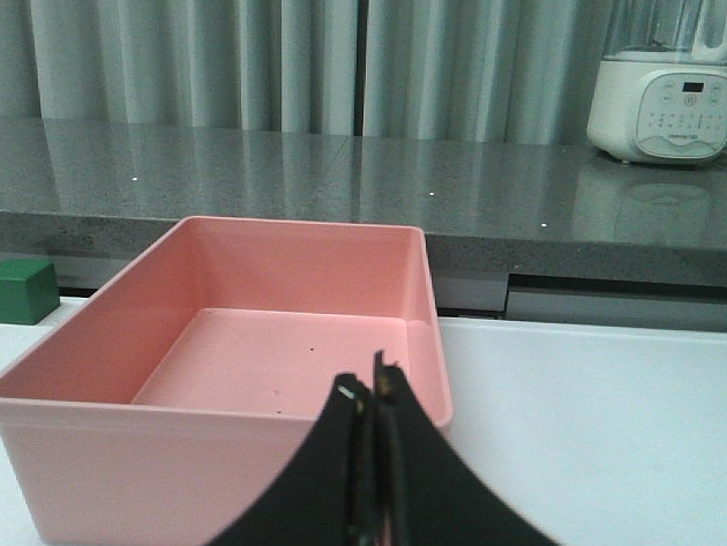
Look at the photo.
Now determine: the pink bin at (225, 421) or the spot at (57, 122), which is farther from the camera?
The more distant is the spot at (57, 122).
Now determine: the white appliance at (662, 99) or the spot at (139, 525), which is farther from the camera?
The more distant is the white appliance at (662, 99).
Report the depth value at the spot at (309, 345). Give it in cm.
It's about 53.9 cm away.
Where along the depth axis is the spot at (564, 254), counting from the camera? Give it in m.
About 0.580 m from the camera.
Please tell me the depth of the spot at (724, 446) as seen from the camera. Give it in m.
About 0.437 m from the camera.
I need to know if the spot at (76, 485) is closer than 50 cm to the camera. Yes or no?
yes
